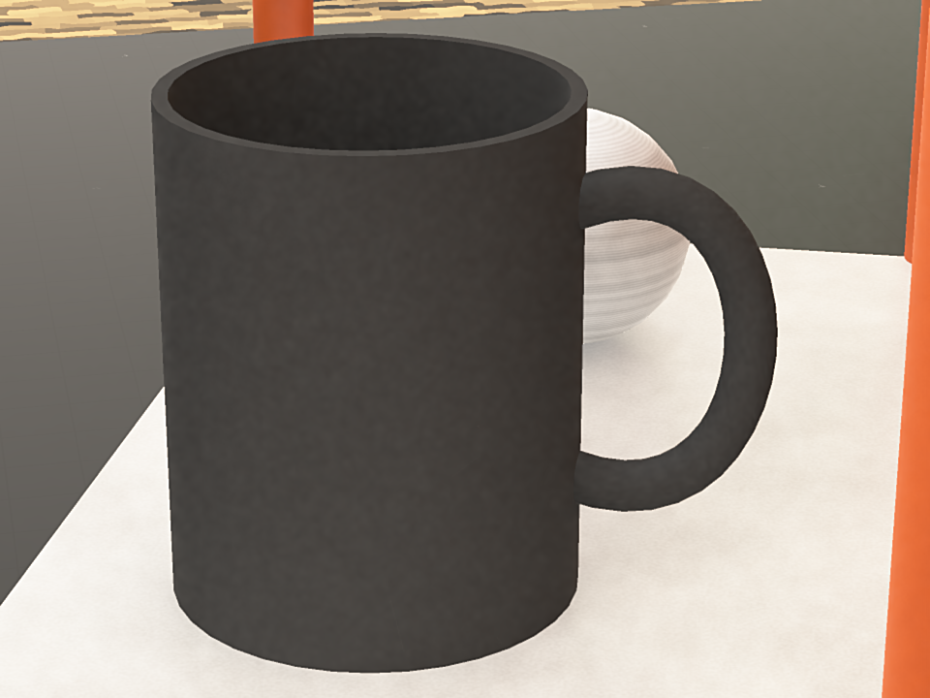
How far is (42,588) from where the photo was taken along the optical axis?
0.51 meters

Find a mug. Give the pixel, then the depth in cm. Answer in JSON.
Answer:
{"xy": [403, 344], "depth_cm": 45.1}

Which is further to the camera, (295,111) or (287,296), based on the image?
(295,111)

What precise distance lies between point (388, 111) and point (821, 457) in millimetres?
128

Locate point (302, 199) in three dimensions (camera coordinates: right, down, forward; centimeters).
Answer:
(-2.8, -2.6, 44.2)

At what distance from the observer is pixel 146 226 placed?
0.73m

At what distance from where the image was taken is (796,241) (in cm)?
71.5

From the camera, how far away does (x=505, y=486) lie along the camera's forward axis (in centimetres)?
47.0

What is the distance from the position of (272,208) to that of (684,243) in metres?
0.19

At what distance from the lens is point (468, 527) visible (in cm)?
46.9

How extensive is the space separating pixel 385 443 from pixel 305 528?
23mm

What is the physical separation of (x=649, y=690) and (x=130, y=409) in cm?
18.3

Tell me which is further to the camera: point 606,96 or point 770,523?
point 606,96

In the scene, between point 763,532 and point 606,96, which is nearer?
point 763,532

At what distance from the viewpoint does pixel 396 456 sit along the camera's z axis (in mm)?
459

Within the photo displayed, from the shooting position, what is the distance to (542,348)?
46.8 cm

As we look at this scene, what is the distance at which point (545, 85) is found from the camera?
1.614 ft

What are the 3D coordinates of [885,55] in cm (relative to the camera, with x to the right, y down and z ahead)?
(14.6, -10.2, 89.4)
